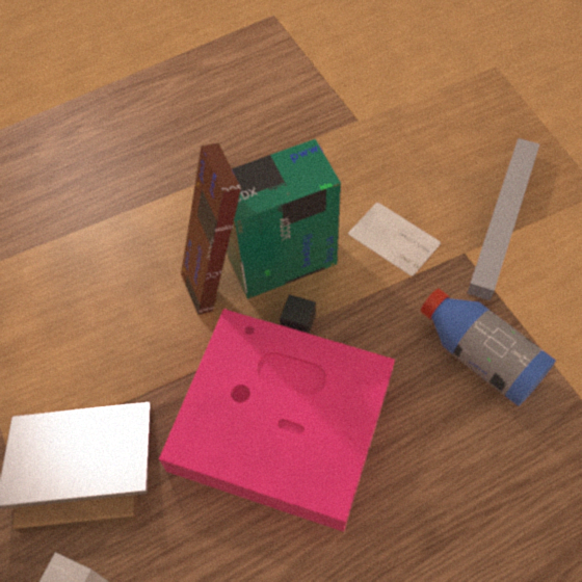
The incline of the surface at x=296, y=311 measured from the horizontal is 0 degrees.
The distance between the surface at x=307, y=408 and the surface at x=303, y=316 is 4 in.
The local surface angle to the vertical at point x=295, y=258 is 0 degrees.
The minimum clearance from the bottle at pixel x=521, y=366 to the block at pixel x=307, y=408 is 2 in.
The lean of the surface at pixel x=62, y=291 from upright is 90 degrees.
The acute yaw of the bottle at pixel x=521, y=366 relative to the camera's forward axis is 43 degrees.
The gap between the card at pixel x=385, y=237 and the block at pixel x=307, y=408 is 5 in.
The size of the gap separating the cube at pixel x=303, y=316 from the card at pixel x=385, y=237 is 4 in.
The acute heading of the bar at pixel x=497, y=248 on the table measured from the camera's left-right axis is 68 degrees.
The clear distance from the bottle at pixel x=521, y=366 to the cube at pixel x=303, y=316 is 4 in.
